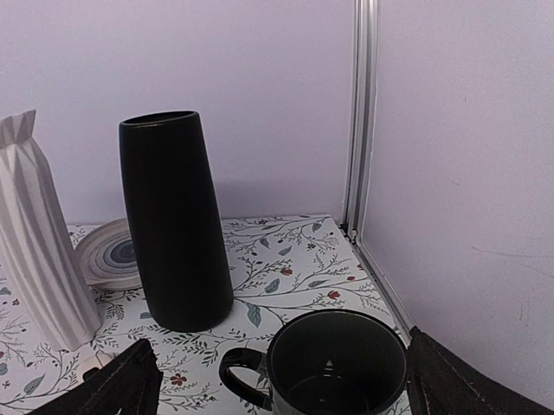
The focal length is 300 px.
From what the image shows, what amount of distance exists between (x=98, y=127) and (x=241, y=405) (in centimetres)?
46.9

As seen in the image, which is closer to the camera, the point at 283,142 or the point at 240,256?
the point at 240,256

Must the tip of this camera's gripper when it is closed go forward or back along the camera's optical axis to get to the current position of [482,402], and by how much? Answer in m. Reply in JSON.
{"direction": "back", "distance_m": 0.045}

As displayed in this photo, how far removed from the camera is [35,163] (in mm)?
188

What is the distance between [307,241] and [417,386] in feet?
1.22

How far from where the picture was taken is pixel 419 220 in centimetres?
34.2

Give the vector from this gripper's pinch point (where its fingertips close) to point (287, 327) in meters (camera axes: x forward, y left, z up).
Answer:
(0.096, -0.005, -0.030)

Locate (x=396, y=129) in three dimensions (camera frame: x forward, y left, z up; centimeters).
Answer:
(38.1, -16.6, 10.7)

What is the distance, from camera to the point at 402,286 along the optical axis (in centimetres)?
38.3

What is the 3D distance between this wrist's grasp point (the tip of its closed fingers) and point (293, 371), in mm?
138

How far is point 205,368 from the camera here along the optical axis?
0.24 meters

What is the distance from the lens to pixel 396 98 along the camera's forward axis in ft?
1.22

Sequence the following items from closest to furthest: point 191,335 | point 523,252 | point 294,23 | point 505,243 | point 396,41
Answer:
point 523,252
point 505,243
point 191,335
point 396,41
point 294,23

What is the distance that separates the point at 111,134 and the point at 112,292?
269mm

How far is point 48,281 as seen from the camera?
206 mm

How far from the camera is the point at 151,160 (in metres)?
0.21

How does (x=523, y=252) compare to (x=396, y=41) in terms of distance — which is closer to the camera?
(x=523, y=252)

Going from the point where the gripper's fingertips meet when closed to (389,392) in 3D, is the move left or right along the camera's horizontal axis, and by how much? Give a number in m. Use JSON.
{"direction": "right", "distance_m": 0.071}

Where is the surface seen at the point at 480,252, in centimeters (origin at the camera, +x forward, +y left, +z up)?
(23.0, -19.0, -4.4)

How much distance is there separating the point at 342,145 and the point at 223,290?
0.33 metres

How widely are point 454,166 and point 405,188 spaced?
0.11 metres

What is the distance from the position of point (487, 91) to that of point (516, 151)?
0.06 meters

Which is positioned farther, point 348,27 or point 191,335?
point 348,27

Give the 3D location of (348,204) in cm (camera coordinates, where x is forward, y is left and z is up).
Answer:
(52.8, -12.8, 0.3)

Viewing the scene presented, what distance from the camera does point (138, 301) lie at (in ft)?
1.05

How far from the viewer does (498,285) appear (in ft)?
0.67

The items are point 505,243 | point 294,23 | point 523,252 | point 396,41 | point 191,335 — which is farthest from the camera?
point 294,23
